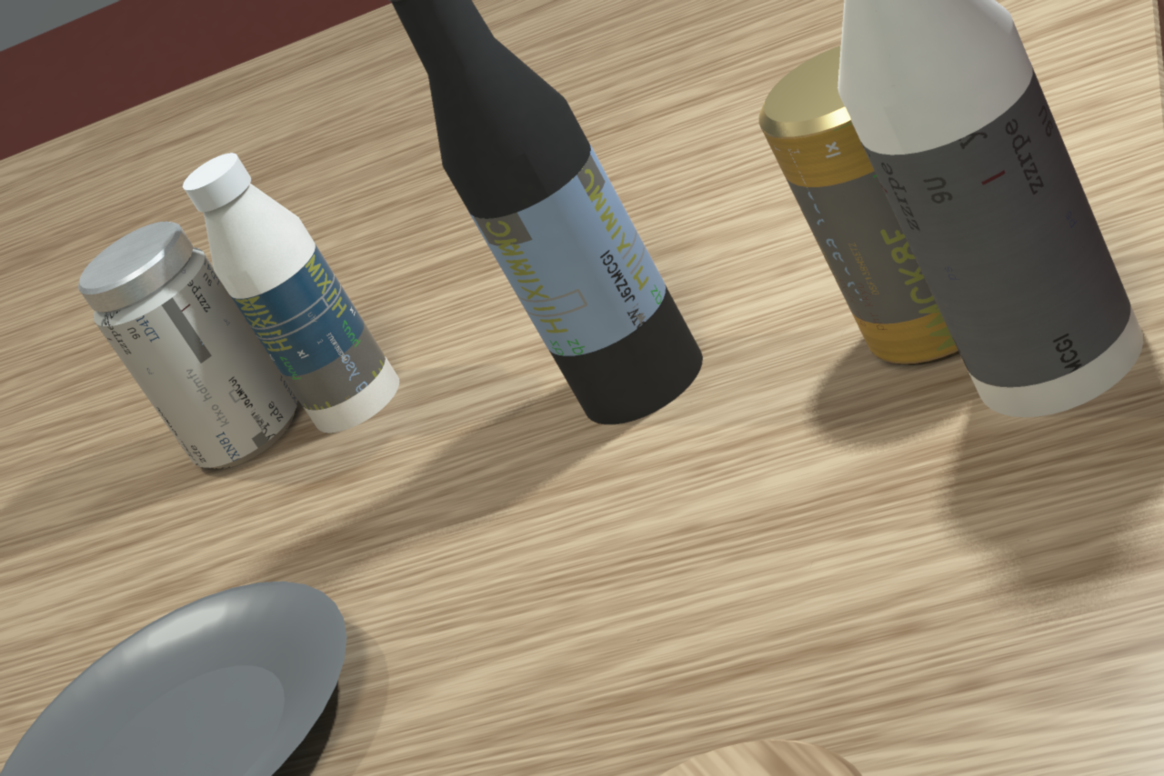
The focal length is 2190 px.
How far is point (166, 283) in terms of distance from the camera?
3.518 feet

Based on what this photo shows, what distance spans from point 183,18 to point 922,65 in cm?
476.7

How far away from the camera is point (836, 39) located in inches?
47.42

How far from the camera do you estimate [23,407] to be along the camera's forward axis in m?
1.321

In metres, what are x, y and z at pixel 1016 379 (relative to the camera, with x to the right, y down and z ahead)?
(0.164, -0.003, 0.829)

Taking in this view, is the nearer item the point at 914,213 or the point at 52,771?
the point at 914,213

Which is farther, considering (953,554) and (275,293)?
(275,293)

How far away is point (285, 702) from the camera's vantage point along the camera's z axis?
91.0 cm

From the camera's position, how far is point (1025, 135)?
0.781 metres

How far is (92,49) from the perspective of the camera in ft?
18.040

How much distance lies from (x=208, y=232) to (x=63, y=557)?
19.8 cm

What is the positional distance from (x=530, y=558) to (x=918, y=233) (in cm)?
22.6

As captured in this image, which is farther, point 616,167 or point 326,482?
point 616,167

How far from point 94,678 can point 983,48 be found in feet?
1.590

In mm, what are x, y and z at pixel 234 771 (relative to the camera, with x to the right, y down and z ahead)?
(-141, 156, 888)

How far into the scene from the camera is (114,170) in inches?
63.52

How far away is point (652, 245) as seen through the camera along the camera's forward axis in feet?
3.626
